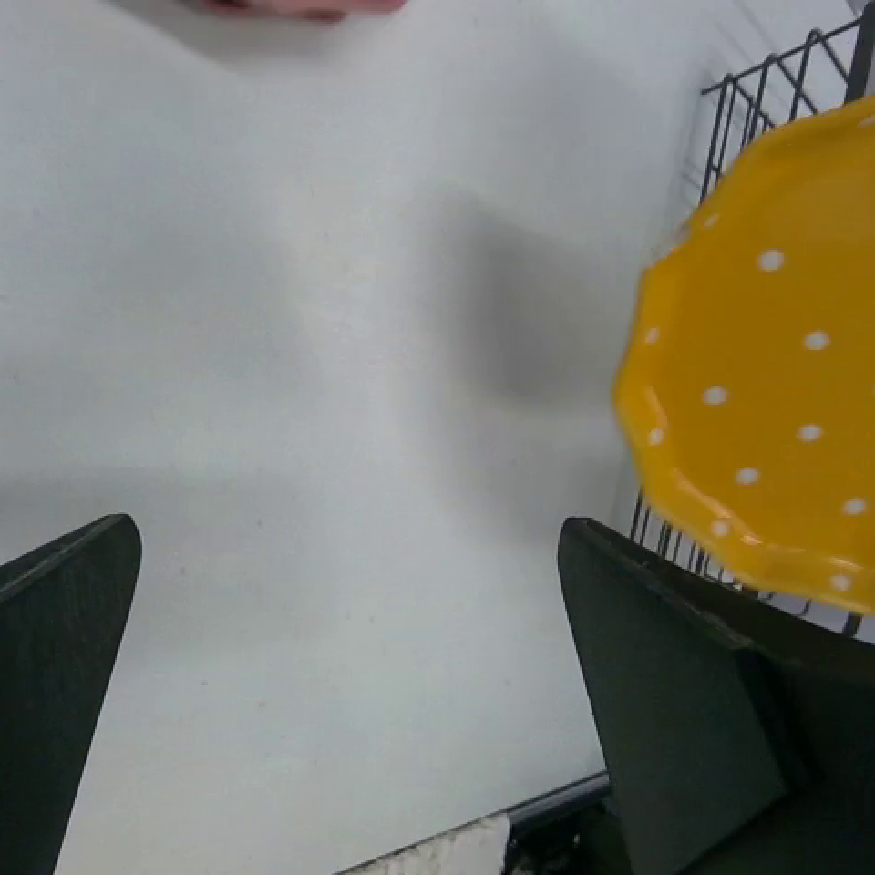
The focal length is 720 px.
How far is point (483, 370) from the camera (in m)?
0.399
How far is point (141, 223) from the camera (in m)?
0.260
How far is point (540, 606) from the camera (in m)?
0.475
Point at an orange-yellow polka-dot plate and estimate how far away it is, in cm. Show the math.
Position in the image: (793, 374)
Opposite edges: (791, 124), (791, 593)
Size in the image = 593 - 124 = 469 px
Physical size ≈ 16.8 cm
Depth = focal length · physical size / size in the image = 720 · 16.8 / 469 = 25.8 cm
